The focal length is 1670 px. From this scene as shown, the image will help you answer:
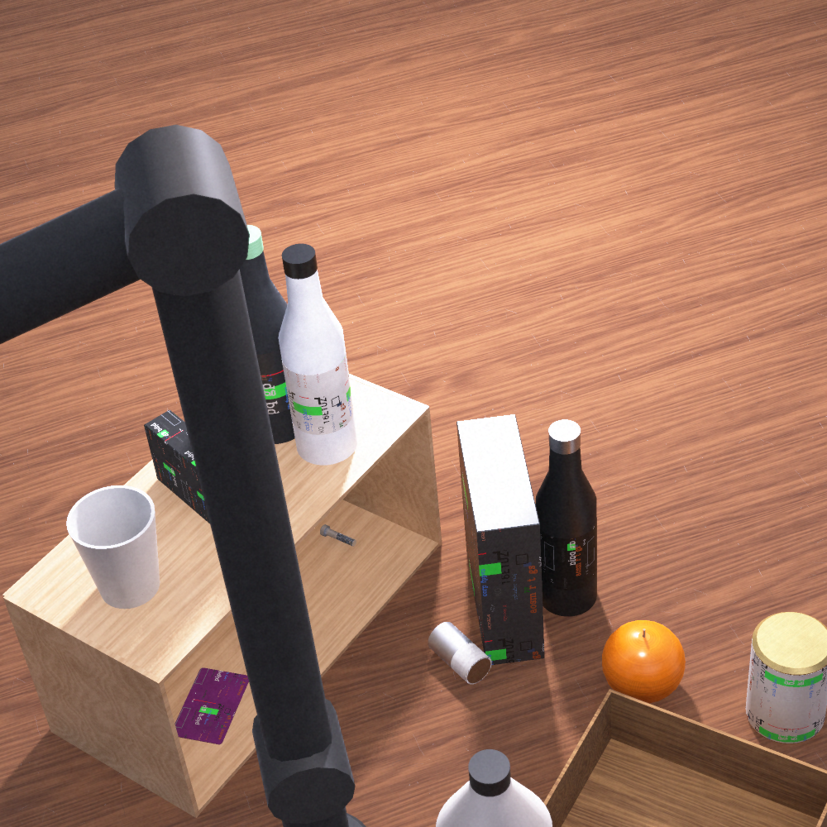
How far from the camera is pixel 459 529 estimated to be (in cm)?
180.9

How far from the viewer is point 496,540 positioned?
1.548m

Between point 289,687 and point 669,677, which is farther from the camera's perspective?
point 669,677

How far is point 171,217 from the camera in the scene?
97.2 cm

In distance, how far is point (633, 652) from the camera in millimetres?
1576

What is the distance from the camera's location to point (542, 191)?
7.447 feet

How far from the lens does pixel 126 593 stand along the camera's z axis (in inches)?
58.10

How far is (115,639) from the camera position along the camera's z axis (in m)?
1.467

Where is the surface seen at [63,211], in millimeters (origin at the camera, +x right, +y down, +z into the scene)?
(-486, -281, 2321)

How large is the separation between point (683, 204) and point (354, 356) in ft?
1.682

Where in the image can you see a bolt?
(337, 535)

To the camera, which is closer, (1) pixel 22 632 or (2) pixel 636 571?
(1) pixel 22 632

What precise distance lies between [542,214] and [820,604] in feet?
2.448

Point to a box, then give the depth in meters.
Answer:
(502, 538), 1.547 meters

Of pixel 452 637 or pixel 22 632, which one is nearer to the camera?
pixel 22 632

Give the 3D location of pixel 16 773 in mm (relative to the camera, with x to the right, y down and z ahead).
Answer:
(-382, 347, 1612)

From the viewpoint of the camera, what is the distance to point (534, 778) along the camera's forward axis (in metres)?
1.562

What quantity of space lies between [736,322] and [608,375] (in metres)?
0.184

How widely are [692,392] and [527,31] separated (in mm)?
873
